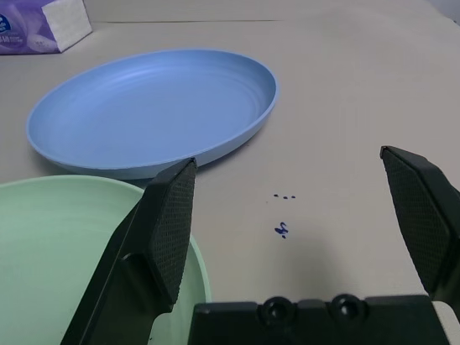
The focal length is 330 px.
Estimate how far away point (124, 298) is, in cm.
7.7
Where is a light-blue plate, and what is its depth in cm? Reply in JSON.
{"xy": [137, 114], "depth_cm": 29.6}
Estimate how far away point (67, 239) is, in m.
0.17
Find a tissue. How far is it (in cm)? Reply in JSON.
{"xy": [44, 17], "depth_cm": 40.7}
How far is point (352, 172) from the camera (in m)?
0.23
